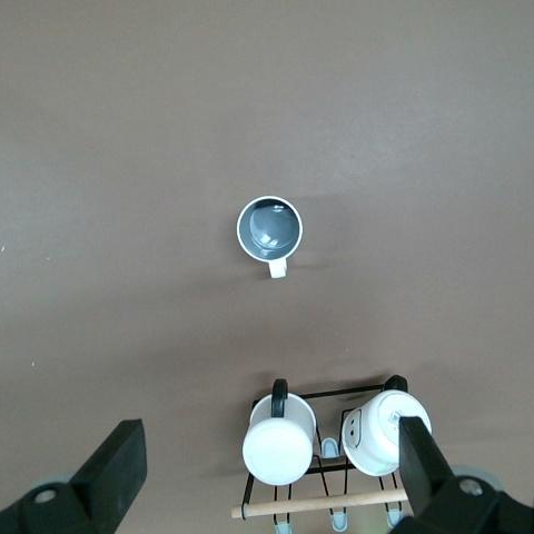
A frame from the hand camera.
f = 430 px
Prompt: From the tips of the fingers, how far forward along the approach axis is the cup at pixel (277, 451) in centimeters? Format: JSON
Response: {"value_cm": 34}

